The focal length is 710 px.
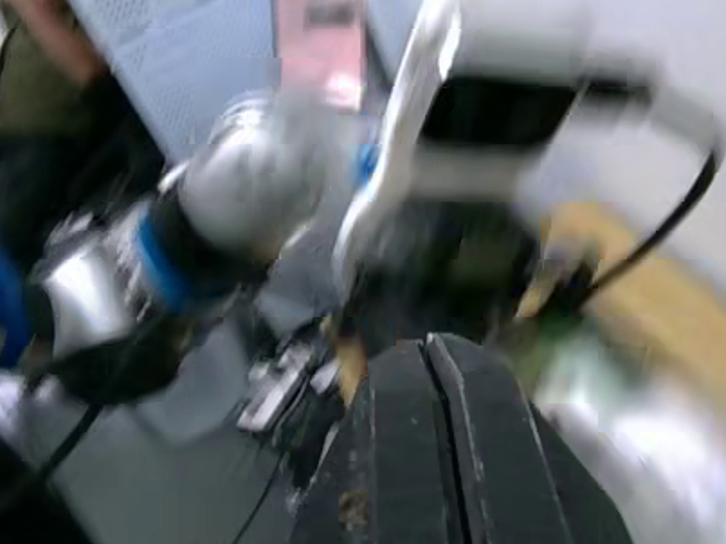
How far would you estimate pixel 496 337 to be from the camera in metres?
0.243

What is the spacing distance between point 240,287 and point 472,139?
180 mm

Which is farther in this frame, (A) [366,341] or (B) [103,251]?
(B) [103,251]

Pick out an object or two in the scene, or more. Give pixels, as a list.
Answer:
- person (35, 72)

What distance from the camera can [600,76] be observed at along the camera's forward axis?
20.1 centimetres

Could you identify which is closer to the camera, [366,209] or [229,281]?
[366,209]

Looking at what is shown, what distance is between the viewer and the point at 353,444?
7.3 cm

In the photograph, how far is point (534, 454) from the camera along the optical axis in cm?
6.9

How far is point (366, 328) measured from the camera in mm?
239

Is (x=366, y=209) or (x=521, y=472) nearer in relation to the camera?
(x=521, y=472)

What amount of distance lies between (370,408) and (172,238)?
0.267m

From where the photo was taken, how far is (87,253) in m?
0.355

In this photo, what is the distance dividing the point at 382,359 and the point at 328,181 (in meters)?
0.237

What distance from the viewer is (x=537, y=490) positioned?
0.065 meters

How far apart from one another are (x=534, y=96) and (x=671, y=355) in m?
0.403

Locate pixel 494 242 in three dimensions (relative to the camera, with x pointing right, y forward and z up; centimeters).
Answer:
(4.2, 22.6, 0.9)

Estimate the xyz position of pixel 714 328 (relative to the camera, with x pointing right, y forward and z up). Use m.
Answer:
(0.271, 0.537, -0.044)

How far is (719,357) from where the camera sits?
0.515m
